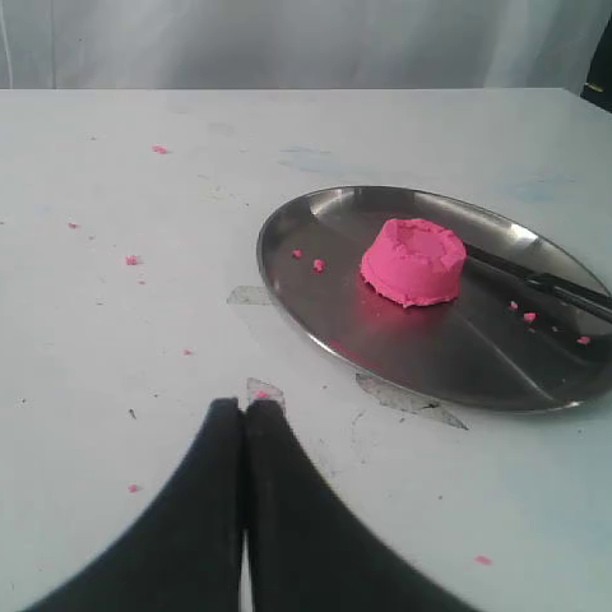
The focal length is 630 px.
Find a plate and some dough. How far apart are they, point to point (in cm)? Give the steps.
Plate: pixel (430, 364), depth: about 39.6 cm
Dough: pixel (413, 262), depth: about 42.0 cm
Offset in the image plane: about 6.5 cm
Depth offset = 42.0 - 39.6 = 2.4 cm
Total distance = sqrt(offset in the image plane^2 + depth offset^2) = sqrt(6.5^2 + 2.4^2) = 6.9 cm
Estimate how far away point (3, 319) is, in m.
0.38
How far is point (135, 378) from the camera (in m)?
0.35
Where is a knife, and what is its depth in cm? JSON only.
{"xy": [576, 297], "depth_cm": 43.5}
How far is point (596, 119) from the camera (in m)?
0.88
